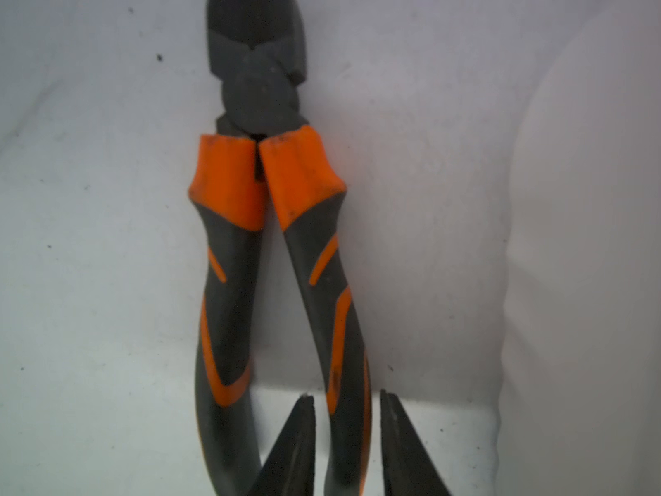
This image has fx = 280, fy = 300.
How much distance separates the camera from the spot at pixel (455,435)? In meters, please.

Approximately 0.099 m.

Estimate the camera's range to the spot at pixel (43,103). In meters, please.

Roughly 0.087 m.

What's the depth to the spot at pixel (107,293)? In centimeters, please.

Around 10.2 cm.

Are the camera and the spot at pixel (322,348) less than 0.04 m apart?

No.

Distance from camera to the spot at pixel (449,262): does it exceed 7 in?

No.

